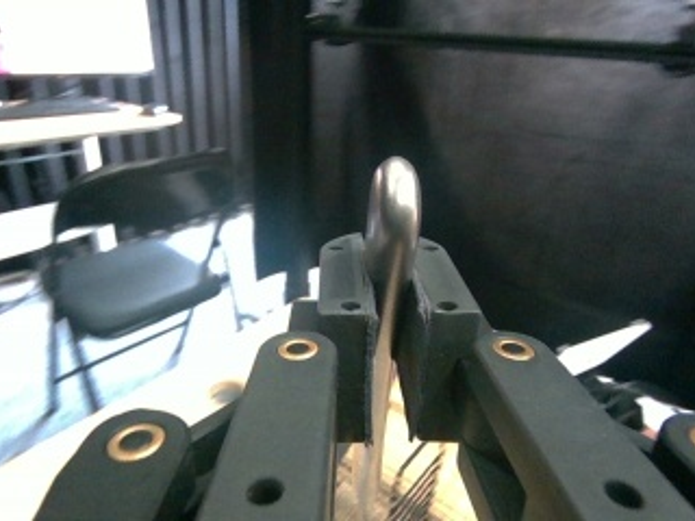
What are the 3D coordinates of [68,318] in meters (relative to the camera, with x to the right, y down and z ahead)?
(-0.638, 0.132, 1.054)

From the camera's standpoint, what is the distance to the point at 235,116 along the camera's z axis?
7.718 feet

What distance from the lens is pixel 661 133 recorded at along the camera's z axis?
1.076 metres

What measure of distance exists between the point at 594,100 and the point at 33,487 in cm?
128.2

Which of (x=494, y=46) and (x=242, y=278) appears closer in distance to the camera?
(x=494, y=46)

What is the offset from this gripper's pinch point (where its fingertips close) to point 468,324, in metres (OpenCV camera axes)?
(0.013, 0.003, -0.035)

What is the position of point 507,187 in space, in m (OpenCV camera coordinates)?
(0.443, -0.202, 1.325)

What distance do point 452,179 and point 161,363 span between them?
3.557 ft

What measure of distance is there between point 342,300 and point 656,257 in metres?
1.302

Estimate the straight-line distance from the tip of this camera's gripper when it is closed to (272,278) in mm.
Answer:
1545

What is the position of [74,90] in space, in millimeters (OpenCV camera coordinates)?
(-1058, -661, 1789)

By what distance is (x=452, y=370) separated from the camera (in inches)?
3.19

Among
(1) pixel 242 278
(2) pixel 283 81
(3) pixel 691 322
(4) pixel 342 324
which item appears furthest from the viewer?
(1) pixel 242 278

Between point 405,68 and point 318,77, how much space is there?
263mm

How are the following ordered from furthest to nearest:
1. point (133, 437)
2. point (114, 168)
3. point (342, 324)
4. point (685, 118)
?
1. point (685, 118)
2. point (114, 168)
3. point (342, 324)
4. point (133, 437)

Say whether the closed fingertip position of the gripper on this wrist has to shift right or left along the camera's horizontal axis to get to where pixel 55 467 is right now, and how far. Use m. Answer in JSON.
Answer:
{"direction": "left", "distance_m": 0.304}

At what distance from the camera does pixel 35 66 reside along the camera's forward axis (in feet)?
4.952

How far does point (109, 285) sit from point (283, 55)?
2.524ft

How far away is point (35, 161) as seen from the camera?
1731 millimetres

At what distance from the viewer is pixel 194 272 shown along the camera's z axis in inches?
48.60

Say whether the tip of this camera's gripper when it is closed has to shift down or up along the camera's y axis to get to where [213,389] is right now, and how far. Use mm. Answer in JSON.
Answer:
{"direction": "down", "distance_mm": 155}

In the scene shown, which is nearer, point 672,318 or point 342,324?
point 342,324

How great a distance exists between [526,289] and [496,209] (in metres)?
0.248

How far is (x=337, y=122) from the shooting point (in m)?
1.540

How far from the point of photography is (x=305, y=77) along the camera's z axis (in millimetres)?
1370

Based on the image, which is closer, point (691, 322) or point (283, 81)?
point (691, 322)

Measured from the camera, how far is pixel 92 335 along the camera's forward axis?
1.026 meters
